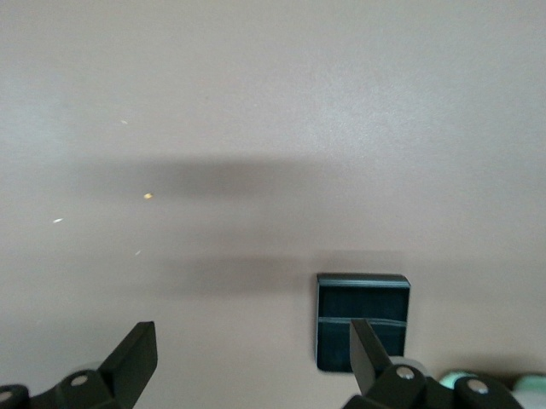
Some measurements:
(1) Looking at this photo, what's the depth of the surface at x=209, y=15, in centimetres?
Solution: 24.4
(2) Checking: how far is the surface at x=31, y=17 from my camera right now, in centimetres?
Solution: 25.1
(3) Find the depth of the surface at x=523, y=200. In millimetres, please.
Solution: 252
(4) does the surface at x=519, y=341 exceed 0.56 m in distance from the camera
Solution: No
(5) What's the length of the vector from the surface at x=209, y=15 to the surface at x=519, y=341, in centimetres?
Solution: 35.9
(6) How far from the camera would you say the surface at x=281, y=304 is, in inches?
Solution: 11.0
